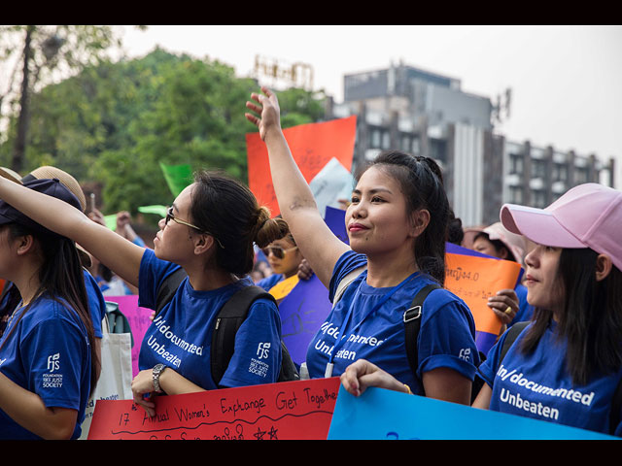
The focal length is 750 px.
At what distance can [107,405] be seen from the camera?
2719 mm

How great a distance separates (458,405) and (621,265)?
69 centimetres

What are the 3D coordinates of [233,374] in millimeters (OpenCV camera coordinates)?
(-257, 470, 2490)

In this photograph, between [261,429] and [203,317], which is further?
[203,317]

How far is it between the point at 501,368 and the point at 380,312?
0.42 metres

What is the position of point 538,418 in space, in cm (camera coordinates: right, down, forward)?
(63, 52, 208)

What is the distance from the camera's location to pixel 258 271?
1263 centimetres

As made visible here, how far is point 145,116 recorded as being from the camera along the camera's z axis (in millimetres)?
29641

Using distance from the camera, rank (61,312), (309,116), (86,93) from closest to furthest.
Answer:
(61,312) < (86,93) < (309,116)

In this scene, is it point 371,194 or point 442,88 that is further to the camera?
point 442,88

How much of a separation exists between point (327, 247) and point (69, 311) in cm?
97

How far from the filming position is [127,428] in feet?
8.73

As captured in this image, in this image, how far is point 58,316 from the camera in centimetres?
254

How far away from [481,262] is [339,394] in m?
2.06

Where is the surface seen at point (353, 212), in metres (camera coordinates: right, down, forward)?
(0.14, -0.07, 2.56)

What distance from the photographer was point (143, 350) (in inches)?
111

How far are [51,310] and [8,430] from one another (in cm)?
42

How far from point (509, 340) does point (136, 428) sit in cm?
132

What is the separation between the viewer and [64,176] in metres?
3.69

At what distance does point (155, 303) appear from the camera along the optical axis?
2.98 meters

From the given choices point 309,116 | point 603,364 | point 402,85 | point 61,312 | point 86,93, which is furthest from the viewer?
point 402,85

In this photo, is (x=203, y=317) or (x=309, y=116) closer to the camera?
(x=203, y=317)

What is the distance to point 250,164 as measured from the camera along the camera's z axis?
4422 mm
